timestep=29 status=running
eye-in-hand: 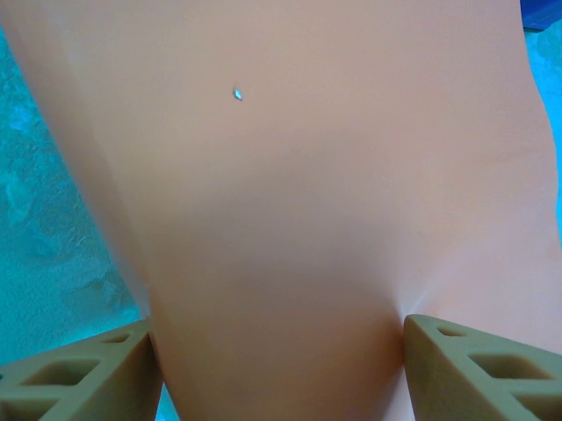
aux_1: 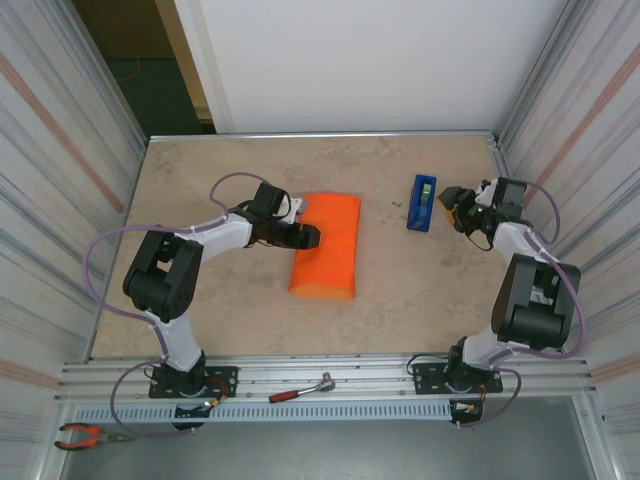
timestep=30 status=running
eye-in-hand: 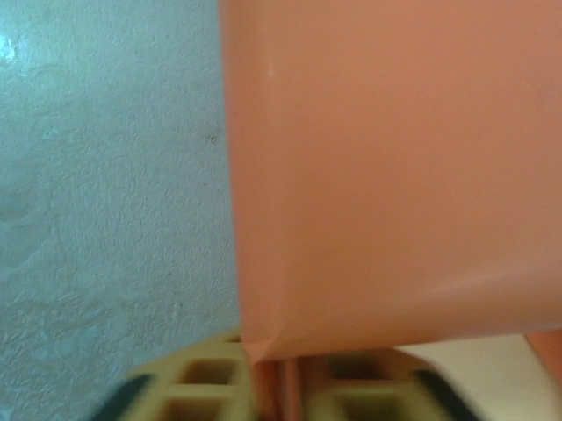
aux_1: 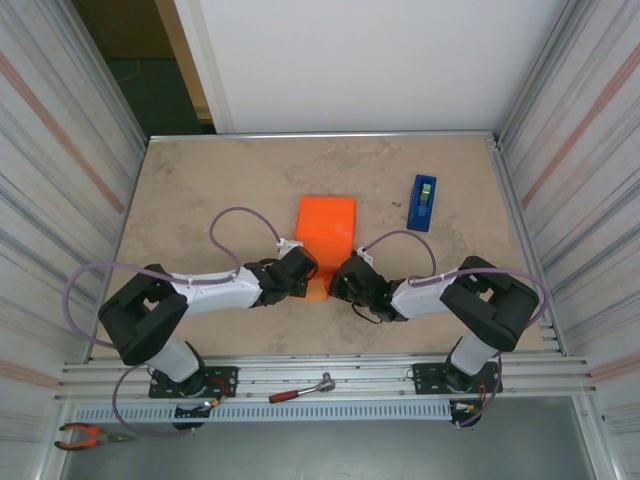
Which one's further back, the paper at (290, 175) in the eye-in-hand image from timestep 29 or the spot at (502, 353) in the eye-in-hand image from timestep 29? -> The paper at (290, 175) in the eye-in-hand image from timestep 29.
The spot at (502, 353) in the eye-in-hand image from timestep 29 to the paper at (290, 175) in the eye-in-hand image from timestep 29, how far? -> Approx. 6.5 centimetres.
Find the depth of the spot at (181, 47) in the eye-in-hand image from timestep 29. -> Approx. 9.4 centimetres.
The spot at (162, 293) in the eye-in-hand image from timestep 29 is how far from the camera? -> Approx. 8.1 centimetres.
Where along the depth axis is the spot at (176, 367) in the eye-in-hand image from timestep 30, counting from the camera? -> Approx. 6.7 centimetres.
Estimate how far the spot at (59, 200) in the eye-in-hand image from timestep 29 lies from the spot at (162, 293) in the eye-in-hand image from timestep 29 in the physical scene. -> Approx. 5.3 centimetres.
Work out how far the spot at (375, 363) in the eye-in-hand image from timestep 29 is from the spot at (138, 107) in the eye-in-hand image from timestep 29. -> Approx. 9.4 centimetres.
